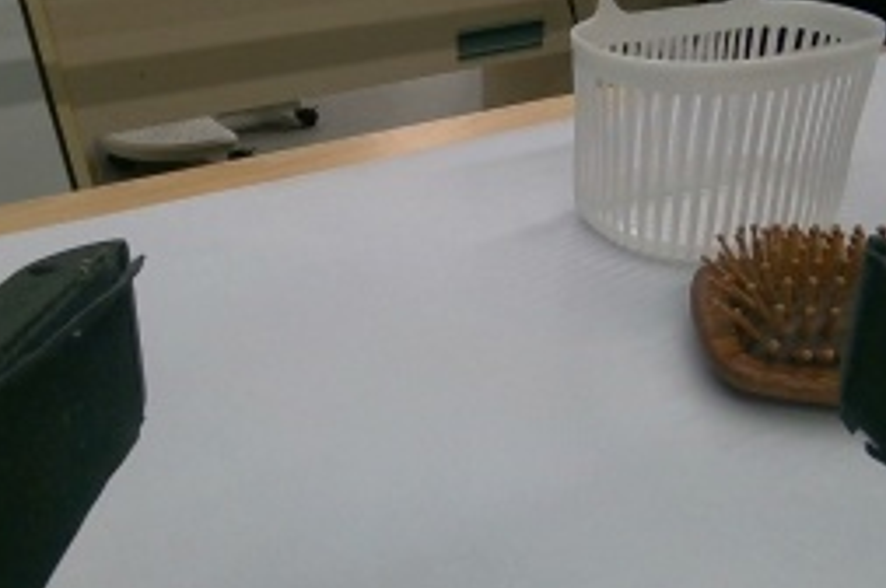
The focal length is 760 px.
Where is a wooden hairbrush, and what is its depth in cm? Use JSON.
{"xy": [775, 285], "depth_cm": 27.5}
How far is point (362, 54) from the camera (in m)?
1.534
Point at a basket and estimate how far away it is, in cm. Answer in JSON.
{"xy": [723, 89], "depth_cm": 28.8}
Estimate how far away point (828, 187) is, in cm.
32.6
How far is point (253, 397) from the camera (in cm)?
27.2
